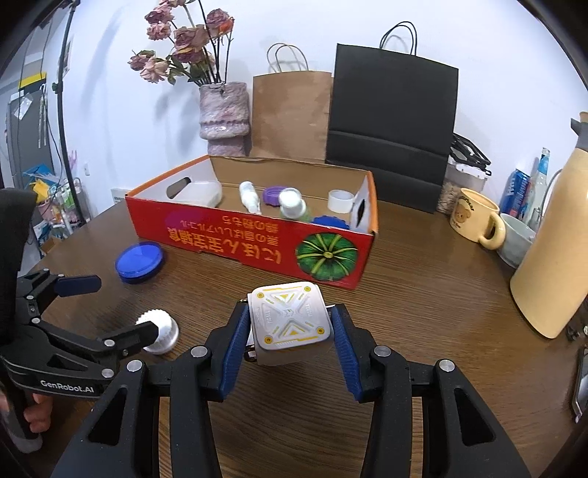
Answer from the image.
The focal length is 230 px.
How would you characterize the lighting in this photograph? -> The scene is brightly and fairly evenly lit.
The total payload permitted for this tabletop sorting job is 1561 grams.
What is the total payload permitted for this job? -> 1561 grams
From where this photo was taken, how far away is the vase seen at (222, 117)? -> ~451 millimetres
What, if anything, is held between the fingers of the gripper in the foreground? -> The gripper is holding a white, square object with rounded corners and a patterned top.
Guess how far the point at (407, 238) is from the lens. -> ~320 millimetres
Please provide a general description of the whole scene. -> A dark wooden table holds an open red cardboard box containing several small items, with paper bags and a vase of dried flowers standing behind it. A mug and other containers are positioned toward the right side. Black robotic equipment is visible at the left and in the foreground.
